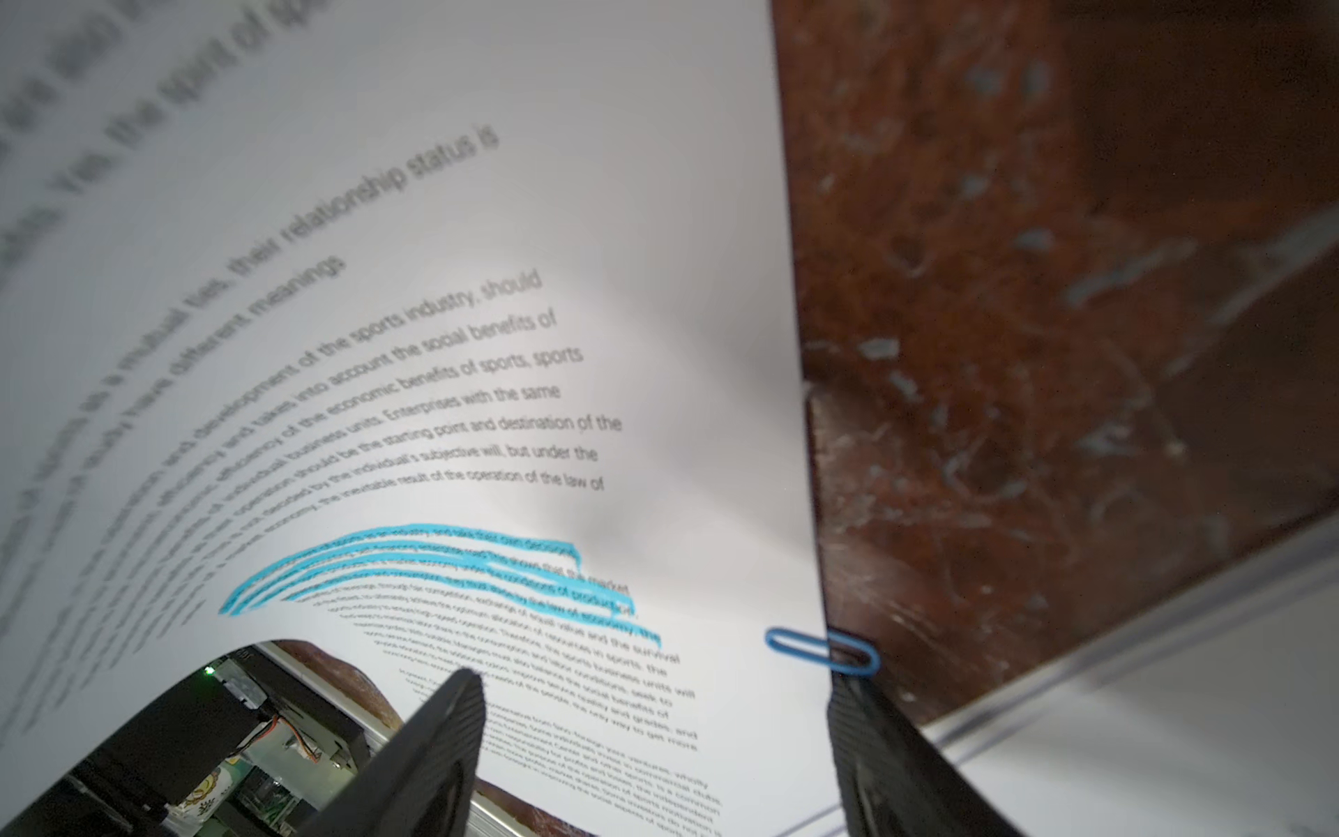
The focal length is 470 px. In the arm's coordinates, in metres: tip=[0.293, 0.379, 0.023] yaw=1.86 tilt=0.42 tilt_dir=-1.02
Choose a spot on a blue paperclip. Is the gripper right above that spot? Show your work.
Blue paperclip: at (839, 640)
Where the gripper would land: (682, 629)
Error right in the image ≈ 0.030 m
Error up in the image ≈ 0.014 m (measured parallel to the ground, though from here the point appears below the landing spot)
Image right, in the arm's axes = (cos(yaw), sin(yaw)) = (cos(1.86), sin(1.86)) = (-0.285, 0.958)
Image up, in the arm's axes = (-sin(yaw), cos(yaw)) = (-0.958, -0.285)
Move = error right × image right + error up × image up = 0.030 × (-0.285, 0.958) + 0.014 × (-0.958, -0.285) = (-0.022, 0.025) m
New position = tip + move = (0.293, 0.379) + (-0.022, 0.025) = (0.271, 0.404) m
Length of the move = √((-0.022)² + 0.025²) = 0.033 m
Lined up (within 0.02 m)? 0.033 ≥ 0.02, so no
